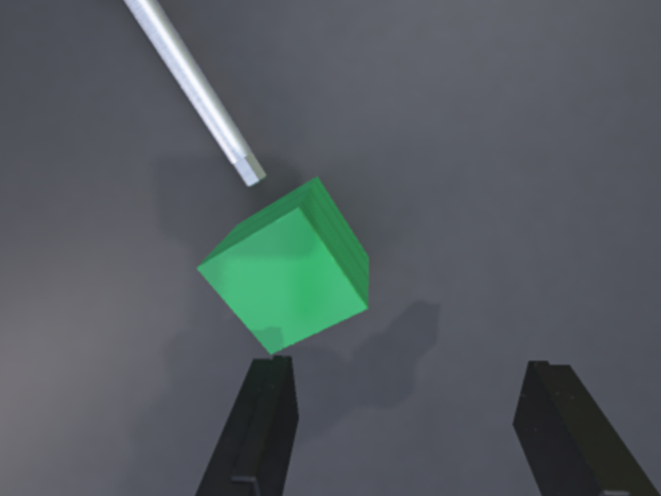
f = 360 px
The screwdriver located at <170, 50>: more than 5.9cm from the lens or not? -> Yes
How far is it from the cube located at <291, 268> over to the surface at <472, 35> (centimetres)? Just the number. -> 9.9
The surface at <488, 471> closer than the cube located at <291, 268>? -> No
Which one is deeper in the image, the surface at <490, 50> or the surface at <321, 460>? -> surface at <321, 460>
